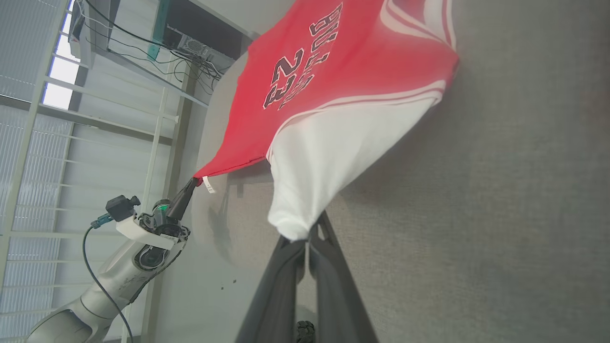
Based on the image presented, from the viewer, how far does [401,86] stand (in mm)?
175

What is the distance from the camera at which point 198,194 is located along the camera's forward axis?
569 mm

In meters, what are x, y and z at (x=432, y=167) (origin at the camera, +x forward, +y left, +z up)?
(0.178, -0.098, 0.002)

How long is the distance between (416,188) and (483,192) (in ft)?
0.142

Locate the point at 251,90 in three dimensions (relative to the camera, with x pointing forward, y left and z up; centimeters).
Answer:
(45.7, 10.0, 15.4)

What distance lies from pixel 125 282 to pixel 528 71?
0.580 m

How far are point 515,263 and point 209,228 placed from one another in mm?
485

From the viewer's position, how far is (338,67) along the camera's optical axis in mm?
250

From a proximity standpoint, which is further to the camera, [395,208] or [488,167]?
[395,208]

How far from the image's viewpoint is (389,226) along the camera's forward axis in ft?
0.645

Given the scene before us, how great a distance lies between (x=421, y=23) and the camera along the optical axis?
0.201 meters

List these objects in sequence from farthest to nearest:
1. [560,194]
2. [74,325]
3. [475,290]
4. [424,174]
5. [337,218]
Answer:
[74,325] > [337,218] > [424,174] > [475,290] > [560,194]

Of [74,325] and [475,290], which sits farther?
[74,325]

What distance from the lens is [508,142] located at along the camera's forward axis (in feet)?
0.485

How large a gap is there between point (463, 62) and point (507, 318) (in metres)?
0.178

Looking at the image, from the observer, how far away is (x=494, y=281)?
0.470 ft

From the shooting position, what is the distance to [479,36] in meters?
0.174
